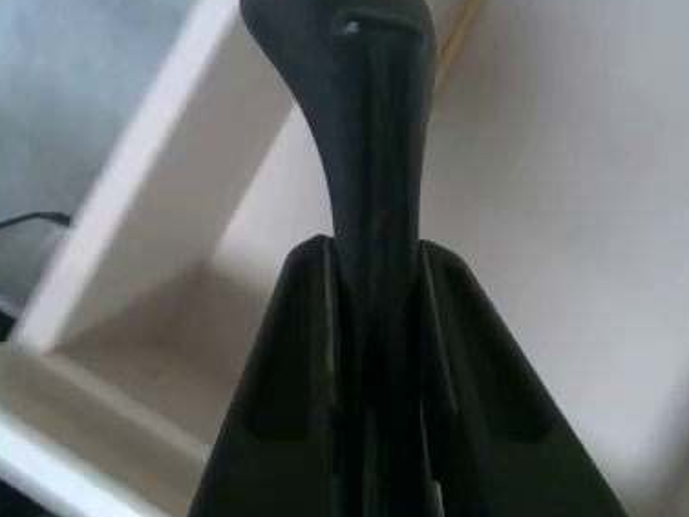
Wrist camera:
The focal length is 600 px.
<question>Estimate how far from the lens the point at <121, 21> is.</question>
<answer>It's 76.6 cm away.</answer>
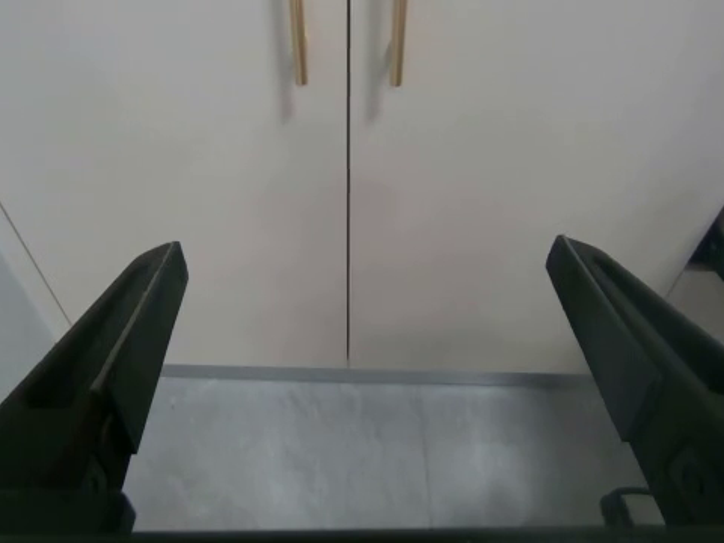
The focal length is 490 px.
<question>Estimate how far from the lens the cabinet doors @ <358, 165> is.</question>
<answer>It's 47.5 cm away.</answer>
